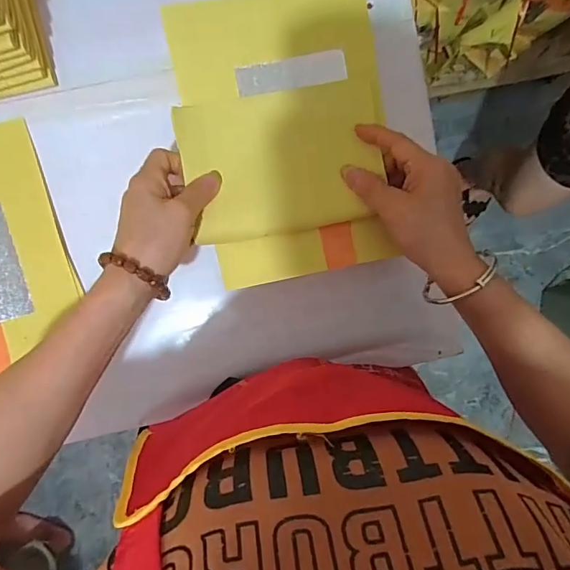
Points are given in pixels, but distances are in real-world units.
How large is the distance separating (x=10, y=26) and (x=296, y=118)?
229 millimetres

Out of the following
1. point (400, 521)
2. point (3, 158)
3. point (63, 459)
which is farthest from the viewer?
point (63, 459)

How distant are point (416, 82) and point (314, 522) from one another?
15.87 inches

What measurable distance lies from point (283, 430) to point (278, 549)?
0.05 m

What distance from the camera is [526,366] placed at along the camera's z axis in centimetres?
32.3

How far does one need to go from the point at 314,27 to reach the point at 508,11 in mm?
726

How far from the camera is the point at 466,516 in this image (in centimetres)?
17.0

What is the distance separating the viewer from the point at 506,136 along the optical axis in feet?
4.44

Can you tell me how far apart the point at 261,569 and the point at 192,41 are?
35.6cm

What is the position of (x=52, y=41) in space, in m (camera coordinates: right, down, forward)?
(-0.209, -0.219, 0.402)

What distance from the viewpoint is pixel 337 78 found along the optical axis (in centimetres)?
36.6

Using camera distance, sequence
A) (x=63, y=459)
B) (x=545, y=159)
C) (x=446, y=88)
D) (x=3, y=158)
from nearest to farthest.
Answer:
1. (x=3, y=158)
2. (x=63, y=459)
3. (x=545, y=159)
4. (x=446, y=88)

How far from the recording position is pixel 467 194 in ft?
4.34

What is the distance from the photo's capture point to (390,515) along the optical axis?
0.17m

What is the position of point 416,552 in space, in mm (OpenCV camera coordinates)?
(49, 101, 165)

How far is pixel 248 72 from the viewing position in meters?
0.36

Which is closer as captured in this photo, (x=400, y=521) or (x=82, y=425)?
(x=400, y=521)

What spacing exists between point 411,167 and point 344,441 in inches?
8.30

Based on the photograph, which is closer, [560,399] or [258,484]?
[258,484]

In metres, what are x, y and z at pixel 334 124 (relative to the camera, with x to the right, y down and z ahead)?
(0.040, -0.131, 0.368)

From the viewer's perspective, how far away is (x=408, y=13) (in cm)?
42.0

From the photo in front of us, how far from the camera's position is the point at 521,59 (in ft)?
3.95

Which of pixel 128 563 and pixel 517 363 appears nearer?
pixel 128 563
